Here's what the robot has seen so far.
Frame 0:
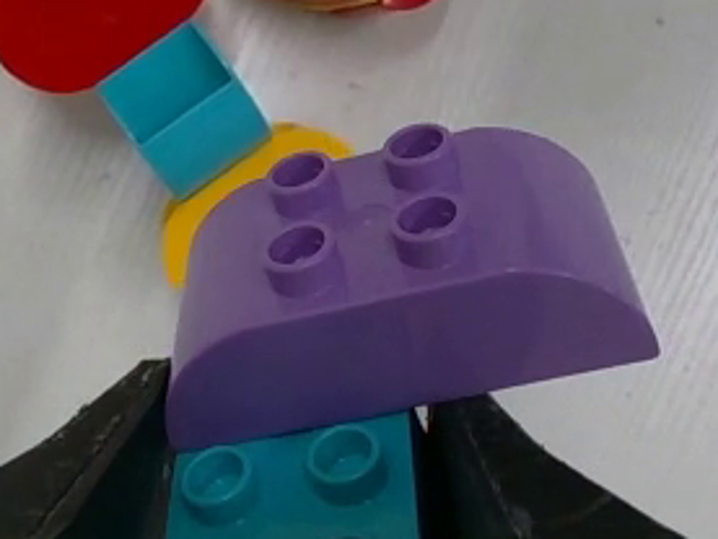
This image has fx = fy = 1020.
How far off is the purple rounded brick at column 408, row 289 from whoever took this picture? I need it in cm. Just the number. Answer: 11.8
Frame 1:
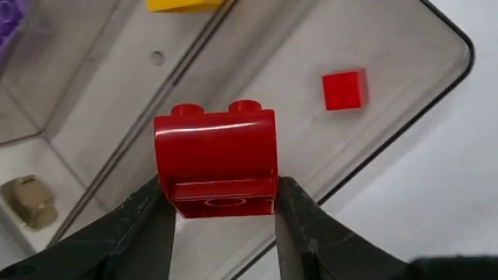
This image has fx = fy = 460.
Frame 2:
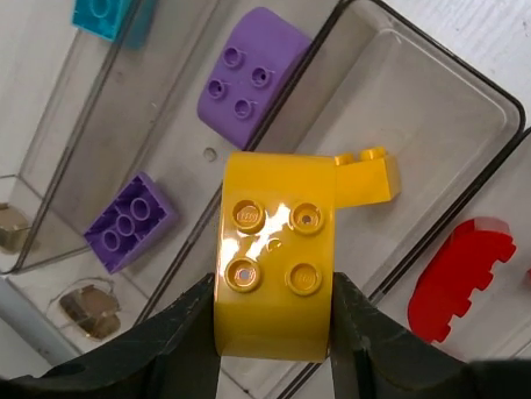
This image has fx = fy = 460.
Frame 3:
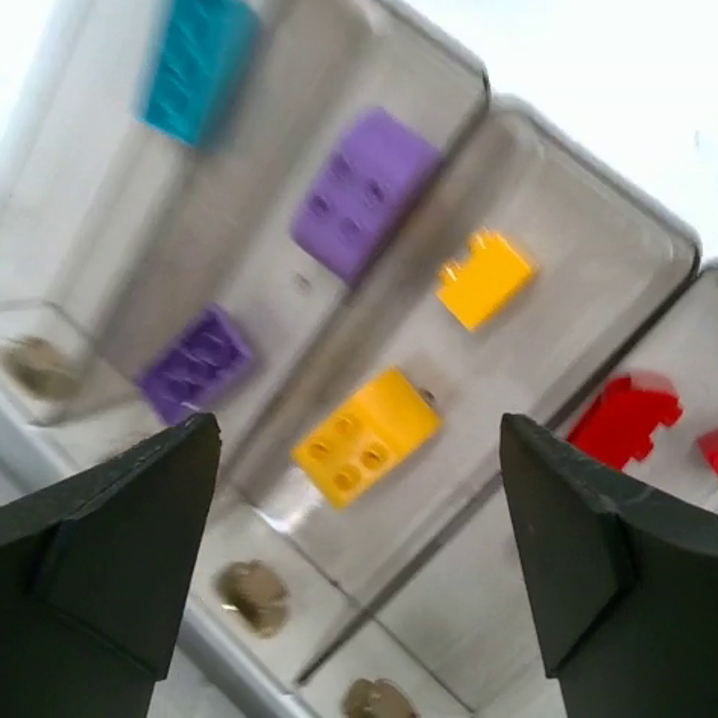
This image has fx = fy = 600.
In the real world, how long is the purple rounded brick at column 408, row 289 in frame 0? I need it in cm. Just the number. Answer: 5.7
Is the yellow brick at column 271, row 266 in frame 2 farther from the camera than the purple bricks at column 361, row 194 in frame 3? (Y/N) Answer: N
